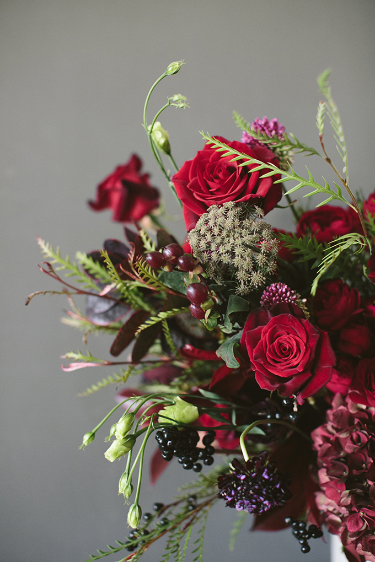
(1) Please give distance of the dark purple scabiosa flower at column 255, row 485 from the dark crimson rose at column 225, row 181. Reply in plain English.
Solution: Estimated: 240 mm.
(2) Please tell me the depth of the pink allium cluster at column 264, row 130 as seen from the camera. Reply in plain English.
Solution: Depth: 455 mm.
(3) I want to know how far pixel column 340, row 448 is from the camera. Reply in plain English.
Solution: 435 mm, roughly.
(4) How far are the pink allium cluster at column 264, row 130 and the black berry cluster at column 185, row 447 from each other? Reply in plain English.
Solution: I'd say 281 mm.
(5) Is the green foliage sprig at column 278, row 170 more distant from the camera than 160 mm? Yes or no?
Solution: yes
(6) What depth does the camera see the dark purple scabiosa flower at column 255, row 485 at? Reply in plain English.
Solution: That's 405 mm.
